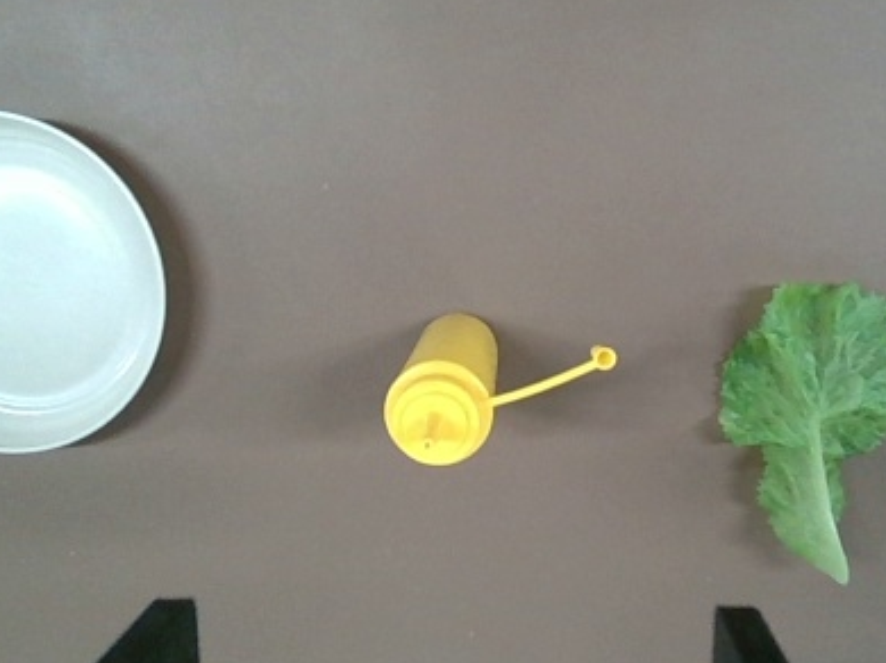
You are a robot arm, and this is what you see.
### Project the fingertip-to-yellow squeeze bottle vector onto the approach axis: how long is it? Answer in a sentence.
The forward distance from the fingertips along the tool axis to the yellow squeeze bottle is 21.1 centimeters.

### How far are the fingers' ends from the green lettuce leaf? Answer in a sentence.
Distance from the claw tips to the green lettuce leaf is estimated at 38.3 centimeters.

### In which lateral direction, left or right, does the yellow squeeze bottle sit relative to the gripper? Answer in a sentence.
Aligning the TCP with the yellow squeeze bottle requires a shift to the left.

